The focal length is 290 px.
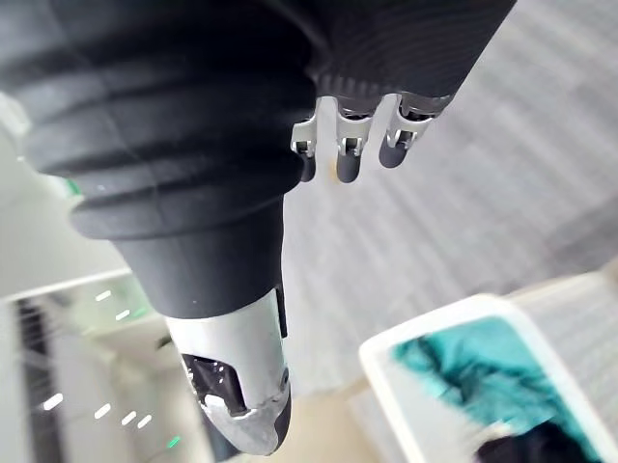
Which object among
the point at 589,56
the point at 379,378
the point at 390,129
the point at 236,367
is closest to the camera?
the point at 236,367

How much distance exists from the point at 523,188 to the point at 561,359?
1.901 feet

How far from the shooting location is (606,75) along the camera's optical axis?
48.7 centimetres

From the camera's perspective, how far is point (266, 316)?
8.2cm

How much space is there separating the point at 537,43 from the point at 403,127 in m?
0.669

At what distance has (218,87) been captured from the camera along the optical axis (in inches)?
1.96

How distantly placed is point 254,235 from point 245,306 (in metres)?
0.020

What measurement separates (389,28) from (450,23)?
13mm

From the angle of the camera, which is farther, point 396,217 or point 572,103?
point 396,217

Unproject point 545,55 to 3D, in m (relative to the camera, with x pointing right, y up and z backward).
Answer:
(0.472, 0.355, -0.553)

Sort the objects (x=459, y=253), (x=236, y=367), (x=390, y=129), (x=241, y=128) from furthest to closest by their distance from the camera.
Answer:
1. (x=459, y=253)
2. (x=390, y=129)
3. (x=236, y=367)
4. (x=241, y=128)

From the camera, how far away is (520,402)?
0.950ft

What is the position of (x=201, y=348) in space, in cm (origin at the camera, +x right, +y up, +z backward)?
(-2.6, -2.9, -7.9)

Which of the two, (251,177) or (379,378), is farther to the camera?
(379,378)

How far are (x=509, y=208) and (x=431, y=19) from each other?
0.779 meters

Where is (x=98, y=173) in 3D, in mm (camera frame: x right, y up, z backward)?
(-39, 13, -56)

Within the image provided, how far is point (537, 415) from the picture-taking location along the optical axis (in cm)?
28.2

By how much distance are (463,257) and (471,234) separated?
0.073 metres

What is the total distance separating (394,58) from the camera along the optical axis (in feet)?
0.224

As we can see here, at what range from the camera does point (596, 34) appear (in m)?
0.482

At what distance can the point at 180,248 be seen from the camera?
0.064 metres

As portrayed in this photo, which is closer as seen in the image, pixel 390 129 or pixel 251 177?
pixel 251 177

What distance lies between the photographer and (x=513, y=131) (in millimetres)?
636
